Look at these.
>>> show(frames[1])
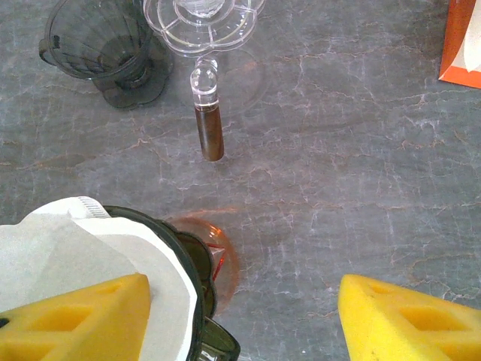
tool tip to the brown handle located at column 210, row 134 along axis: 18 cm.
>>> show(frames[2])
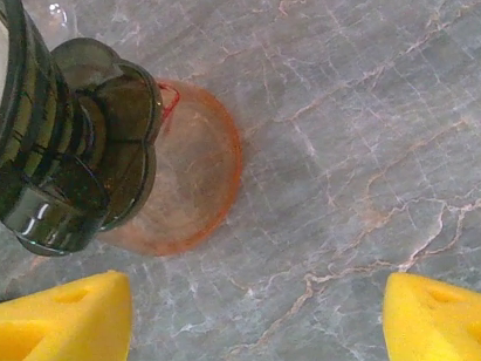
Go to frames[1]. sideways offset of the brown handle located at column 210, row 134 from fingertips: 3 cm left.
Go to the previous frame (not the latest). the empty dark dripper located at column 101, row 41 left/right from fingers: 16 cm left.
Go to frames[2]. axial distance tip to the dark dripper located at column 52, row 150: 6 cm.
